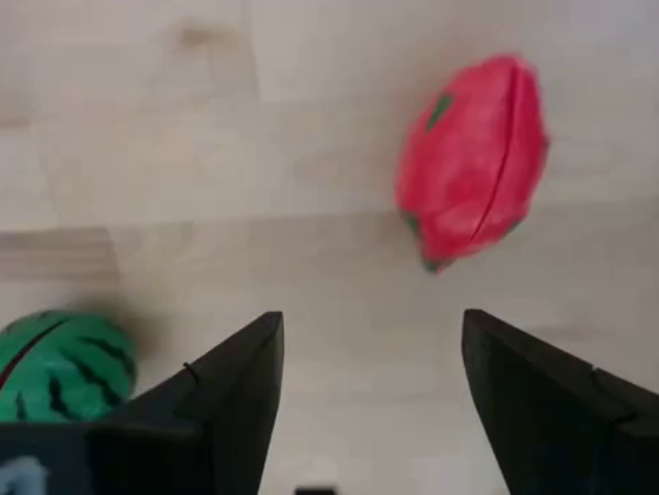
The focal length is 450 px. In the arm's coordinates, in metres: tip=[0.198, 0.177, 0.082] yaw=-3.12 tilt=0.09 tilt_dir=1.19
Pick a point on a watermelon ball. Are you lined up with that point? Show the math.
Watermelon ball: at (54, 366)
Where the gripper would land: (360, 204)
Error right in the image ≈ -0.120 m
Error up in the image ≈ -0.051 m
Image right, in the arm's axes = (cos(yaw), sin(yaw)) = (cos(-3.12), sin(-3.12)) = (-1.000, -0.022)
Image up, in the arm's axes = (-sin(yaw), cos(yaw)) = (0.022, -1.000)
Move = error right * image right + error up * image up = -0.120 * (-1.000, -0.022) + (-0.051) * (0.022, -1.000) = (0.119, 0.054) m
Goal = tip + move = (0.198, 0.177) + (0.119, 0.054) = (0.317, 0.231) m
Length of the move = sqrt(0.119^2 + 0.054^2) = 0.131 m
Lined up (within 0.02 m)? 0.131 >= 0.02, so no
